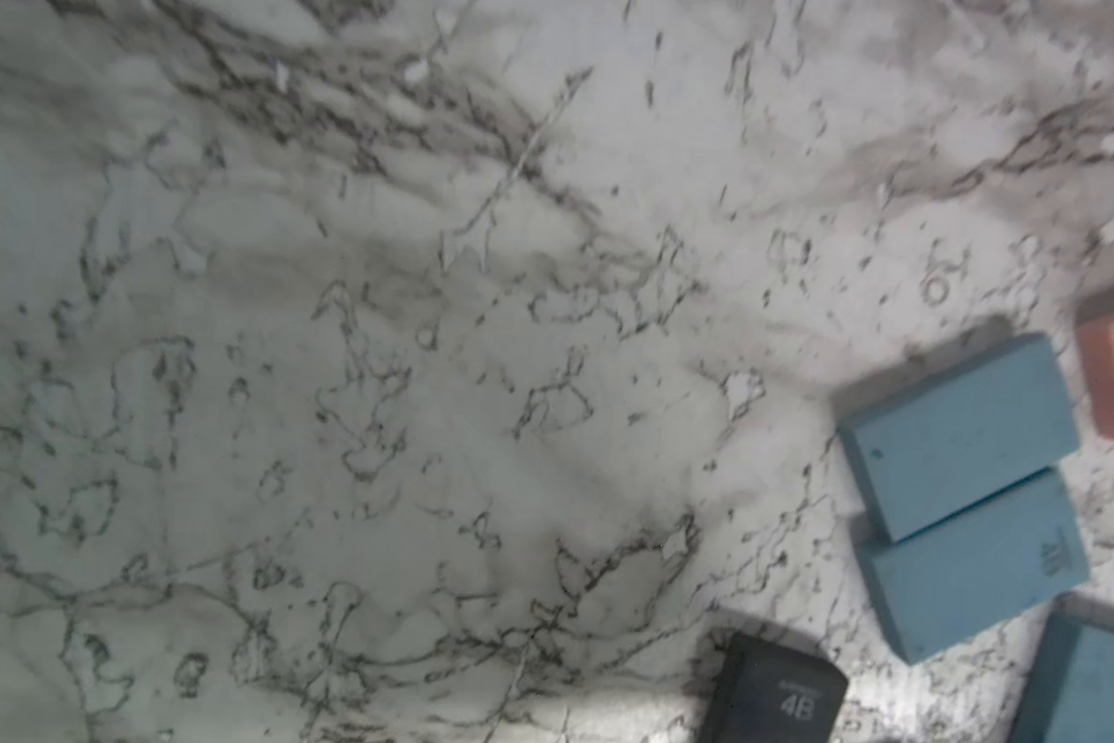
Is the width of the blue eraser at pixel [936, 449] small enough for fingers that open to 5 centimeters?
Yep
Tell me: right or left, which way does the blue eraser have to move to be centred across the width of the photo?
Left
